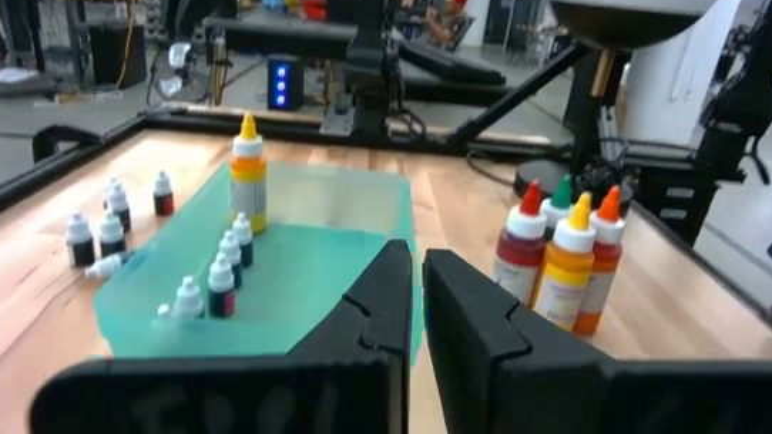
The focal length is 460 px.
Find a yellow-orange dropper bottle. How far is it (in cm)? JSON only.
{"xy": [557, 290], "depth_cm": 37.6}
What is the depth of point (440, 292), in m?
0.084
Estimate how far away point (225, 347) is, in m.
0.277
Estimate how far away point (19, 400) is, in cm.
28.6
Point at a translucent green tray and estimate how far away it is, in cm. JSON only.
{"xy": [339, 208], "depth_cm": 54.4}
